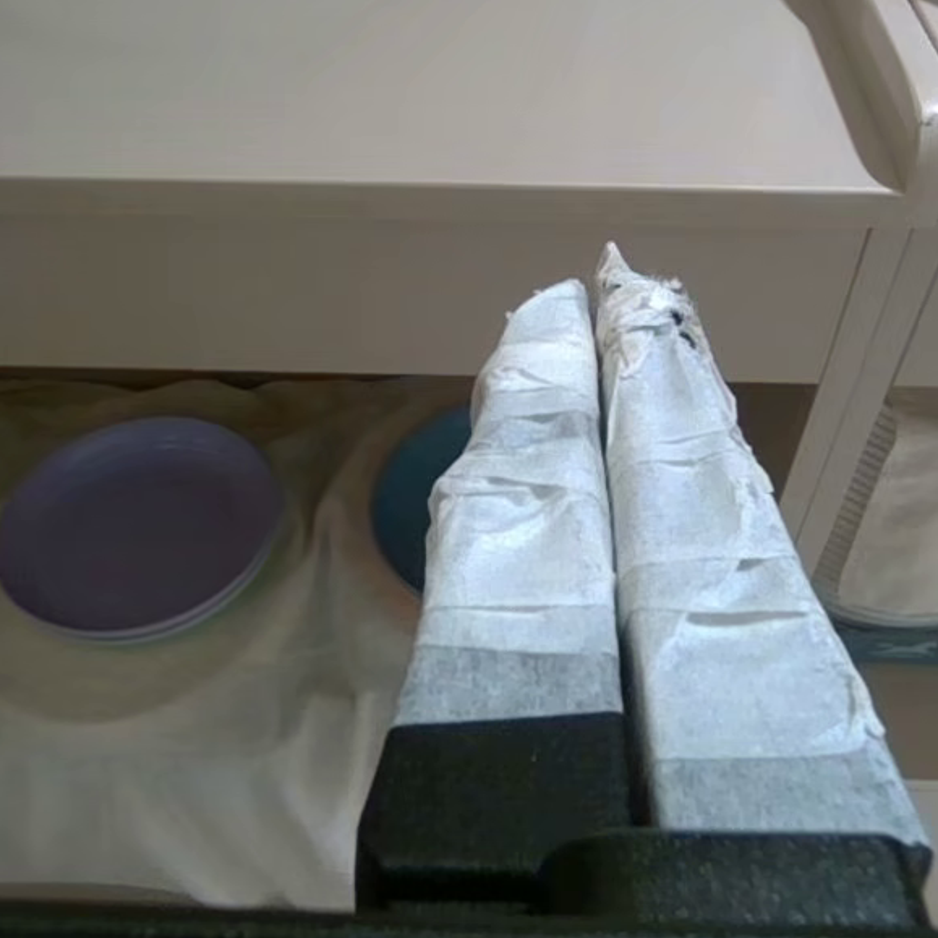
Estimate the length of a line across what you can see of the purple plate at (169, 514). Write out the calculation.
Real size ≈ 18.6 cm
Opposite edges: (9, 595), (268, 465)
Size in the image = √((268 - 9)² + (595 - 465)²) = 290 px
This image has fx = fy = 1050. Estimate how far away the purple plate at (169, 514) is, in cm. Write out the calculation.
Distance = focal length × real size / size in the image = 1050 × 18.6 / 290 = 67.3 cm
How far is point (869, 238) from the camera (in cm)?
36.5
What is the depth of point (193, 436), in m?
0.775
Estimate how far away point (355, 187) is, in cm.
34.2
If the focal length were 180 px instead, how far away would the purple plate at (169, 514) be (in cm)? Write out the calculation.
Distance = focal length × real size / size in the image = 180 × 18.6 / 290 = 11.5 cm
